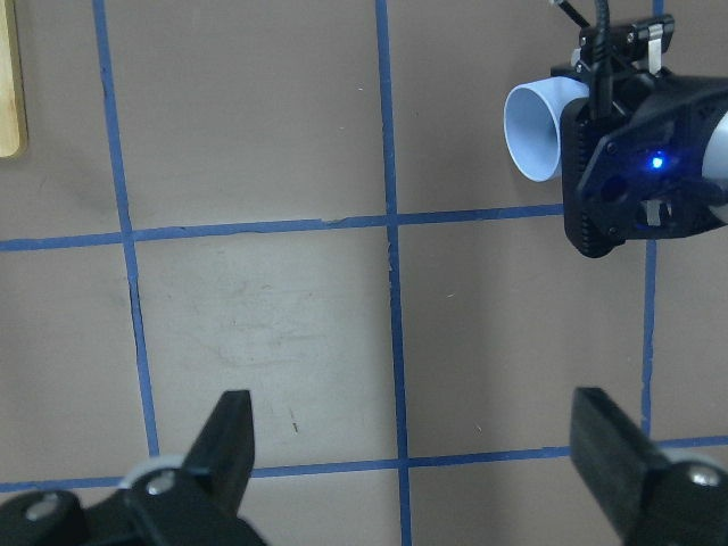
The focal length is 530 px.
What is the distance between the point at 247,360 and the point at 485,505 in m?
0.276

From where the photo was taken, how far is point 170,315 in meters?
0.491

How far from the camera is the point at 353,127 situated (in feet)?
1.539

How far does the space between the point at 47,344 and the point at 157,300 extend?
0.112m

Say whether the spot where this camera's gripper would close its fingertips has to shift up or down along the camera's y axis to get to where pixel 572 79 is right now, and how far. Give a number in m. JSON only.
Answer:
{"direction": "up", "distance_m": 0.175}

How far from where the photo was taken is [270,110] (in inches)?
18.31

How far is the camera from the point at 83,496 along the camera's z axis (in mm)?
516

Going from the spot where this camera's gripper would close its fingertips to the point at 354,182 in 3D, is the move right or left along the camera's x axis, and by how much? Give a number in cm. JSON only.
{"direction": "left", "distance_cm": 2.8}

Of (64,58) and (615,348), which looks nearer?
(64,58)

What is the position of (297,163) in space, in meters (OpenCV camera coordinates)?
(-0.067, -0.096, 0.473)

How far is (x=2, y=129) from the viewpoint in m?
0.453

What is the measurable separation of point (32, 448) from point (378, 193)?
41.0 cm

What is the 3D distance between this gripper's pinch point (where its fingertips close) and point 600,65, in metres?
0.254

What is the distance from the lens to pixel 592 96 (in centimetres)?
31.3

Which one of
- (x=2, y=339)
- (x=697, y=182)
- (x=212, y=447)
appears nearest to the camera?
(x=212, y=447)

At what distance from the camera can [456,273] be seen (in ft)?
1.613

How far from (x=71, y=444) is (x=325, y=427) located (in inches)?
9.61

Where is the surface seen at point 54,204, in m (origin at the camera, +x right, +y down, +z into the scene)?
(-0.284, -0.060, 0.472)

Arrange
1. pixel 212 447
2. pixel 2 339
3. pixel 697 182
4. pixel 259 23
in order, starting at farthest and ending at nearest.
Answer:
pixel 2 339 → pixel 259 23 → pixel 697 182 → pixel 212 447

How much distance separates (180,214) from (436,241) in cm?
23.2

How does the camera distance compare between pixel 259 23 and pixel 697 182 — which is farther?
pixel 259 23

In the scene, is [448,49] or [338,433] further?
[338,433]

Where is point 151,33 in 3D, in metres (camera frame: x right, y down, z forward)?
(-0.189, -0.203, 0.453)

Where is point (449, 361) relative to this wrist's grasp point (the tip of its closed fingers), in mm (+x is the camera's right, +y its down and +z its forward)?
(61, 46, 345)

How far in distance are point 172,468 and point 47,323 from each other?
0.464 metres

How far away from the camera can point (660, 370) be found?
0.512 metres

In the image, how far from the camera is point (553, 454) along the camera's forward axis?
522 mm
